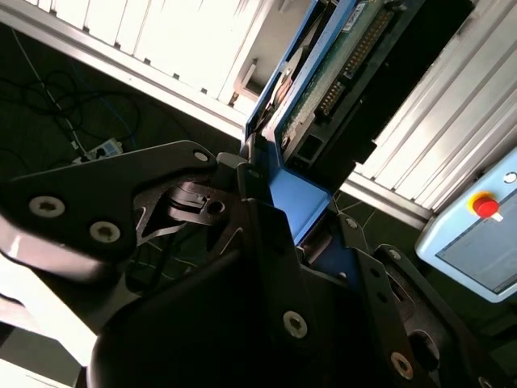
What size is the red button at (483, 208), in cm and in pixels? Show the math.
Physical span ≈ 2.9 cm
Edge pixels: (478, 214), (493, 199)
Span in pixels = √((493 - 478)² + (214 - 199)²) = 21 px
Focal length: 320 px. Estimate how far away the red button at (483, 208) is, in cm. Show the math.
Distance = focal length · physical span / span in pixels = 320 · 2.9 / 21 = 44.2 cm
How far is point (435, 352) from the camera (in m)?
0.096
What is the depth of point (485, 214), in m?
0.451
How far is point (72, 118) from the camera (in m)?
1.293
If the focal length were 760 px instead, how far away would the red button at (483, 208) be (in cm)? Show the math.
Distance = focal length · physical span / span in pixels = 760 · 2.9 / 21 = 105.0 cm
